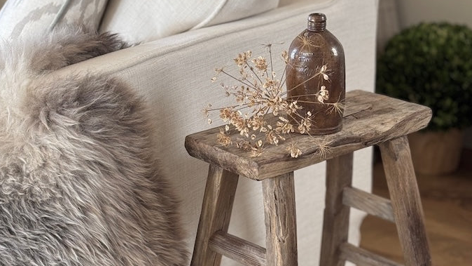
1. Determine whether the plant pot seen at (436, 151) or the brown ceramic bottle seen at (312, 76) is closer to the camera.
brown ceramic bottle
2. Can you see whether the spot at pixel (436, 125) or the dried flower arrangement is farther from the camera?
spot at pixel (436, 125)
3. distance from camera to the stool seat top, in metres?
1.87
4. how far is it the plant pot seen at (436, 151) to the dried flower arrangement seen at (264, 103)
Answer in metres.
1.47
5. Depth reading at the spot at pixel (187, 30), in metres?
2.14
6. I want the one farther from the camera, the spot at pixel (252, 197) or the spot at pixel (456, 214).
spot at pixel (456, 214)
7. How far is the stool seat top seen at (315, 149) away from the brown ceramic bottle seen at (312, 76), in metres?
0.11
